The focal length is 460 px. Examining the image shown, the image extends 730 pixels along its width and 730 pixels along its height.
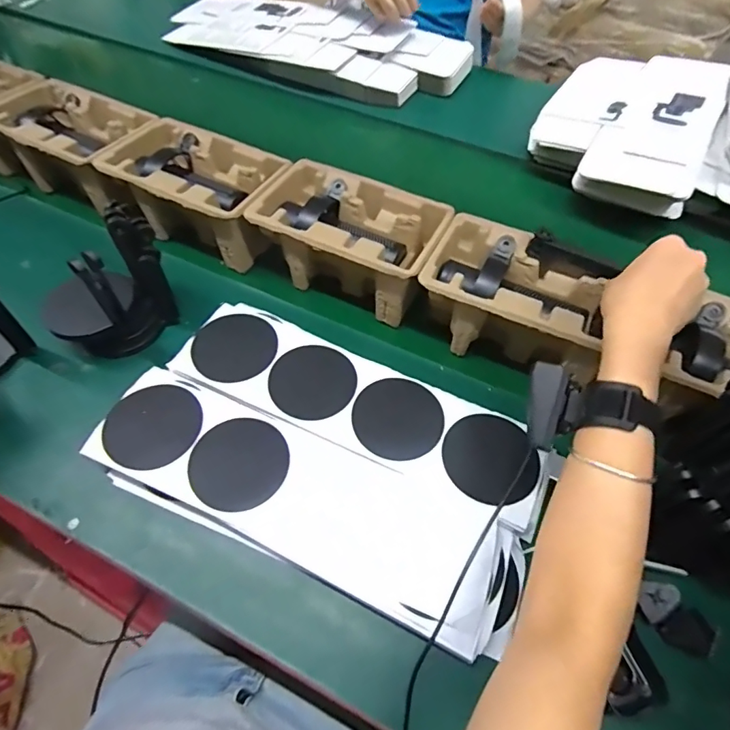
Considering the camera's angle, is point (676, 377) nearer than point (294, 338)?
Yes

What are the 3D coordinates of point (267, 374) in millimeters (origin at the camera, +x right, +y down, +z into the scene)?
(-107, 10, 508)

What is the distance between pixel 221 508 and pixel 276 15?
3.651 feet

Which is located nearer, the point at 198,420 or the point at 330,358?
the point at 198,420

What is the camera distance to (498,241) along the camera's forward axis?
562 millimetres

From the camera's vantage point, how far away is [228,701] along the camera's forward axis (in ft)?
1.372

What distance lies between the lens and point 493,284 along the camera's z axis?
524 millimetres

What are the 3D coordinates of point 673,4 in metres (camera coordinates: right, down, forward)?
(1.001, -1.169, 1.496)

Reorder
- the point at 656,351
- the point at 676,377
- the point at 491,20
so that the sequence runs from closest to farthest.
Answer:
the point at 656,351 < the point at 676,377 < the point at 491,20

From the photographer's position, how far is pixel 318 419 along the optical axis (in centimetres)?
48.1

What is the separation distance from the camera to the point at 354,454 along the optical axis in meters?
0.460

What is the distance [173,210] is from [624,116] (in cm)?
75.1

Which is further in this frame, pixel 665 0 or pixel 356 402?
pixel 665 0

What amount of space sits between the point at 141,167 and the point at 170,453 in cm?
40.7

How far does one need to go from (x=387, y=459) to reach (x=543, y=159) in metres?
0.637

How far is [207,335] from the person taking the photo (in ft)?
1.774

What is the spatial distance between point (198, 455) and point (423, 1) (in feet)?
3.918

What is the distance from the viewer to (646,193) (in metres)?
0.700

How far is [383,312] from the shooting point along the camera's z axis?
0.585 meters

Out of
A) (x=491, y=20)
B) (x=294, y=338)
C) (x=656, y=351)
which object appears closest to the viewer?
(x=656, y=351)

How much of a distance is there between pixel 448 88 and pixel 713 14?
120.3cm

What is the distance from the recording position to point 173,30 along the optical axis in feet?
3.561

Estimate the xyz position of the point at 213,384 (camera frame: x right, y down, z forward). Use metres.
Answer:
(-0.164, 0.021, 0.499)
